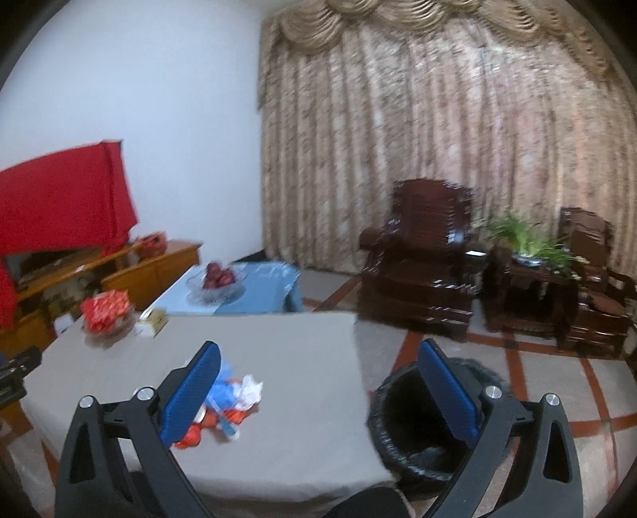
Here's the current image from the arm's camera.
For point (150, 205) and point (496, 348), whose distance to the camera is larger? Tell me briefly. Comparing point (496, 348) and point (150, 205), the more distant object is point (150, 205).
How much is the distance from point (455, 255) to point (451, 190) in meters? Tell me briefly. The estimated distance from point (451, 190) to point (455, 255) is 0.5 m.
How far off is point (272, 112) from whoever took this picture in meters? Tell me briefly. Point (272, 112) is at a depth of 2.4 m.
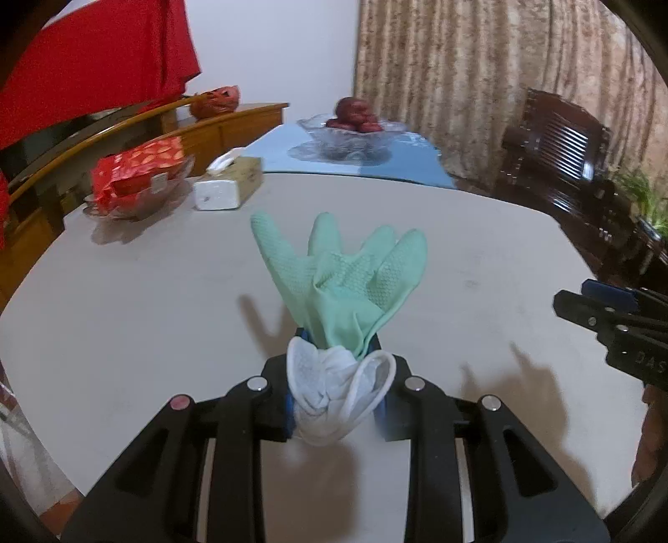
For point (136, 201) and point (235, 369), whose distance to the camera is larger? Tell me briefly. Comparing point (235, 369) and point (136, 201), the more distant object is point (136, 201).
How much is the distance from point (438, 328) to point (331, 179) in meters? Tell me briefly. The estimated distance from point (331, 179) to point (438, 328) is 0.4 m.
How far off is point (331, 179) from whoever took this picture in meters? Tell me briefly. Point (331, 179) is at a depth of 0.5 m.
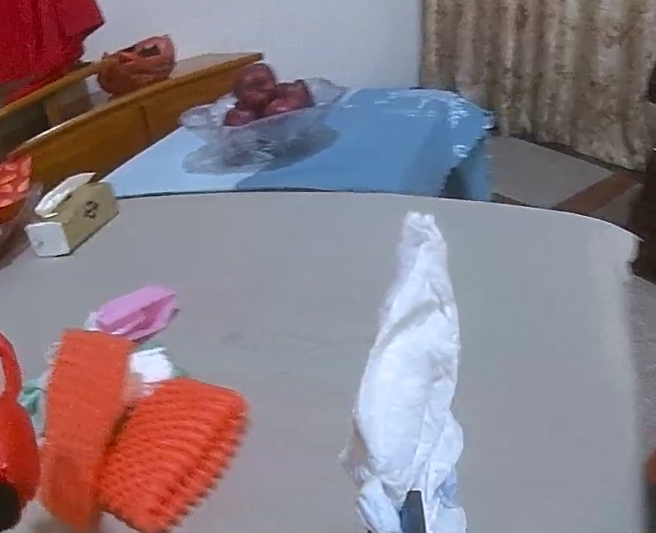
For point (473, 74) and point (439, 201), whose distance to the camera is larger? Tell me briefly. Comparing point (439, 201) and point (473, 74), the more distant object is point (473, 74).
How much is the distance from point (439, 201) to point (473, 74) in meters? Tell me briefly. The estimated distance from point (473, 74) to point (439, 201) is 2.1 m.
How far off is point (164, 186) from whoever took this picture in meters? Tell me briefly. Point (164, 186) is at a depth of 0.8 m.
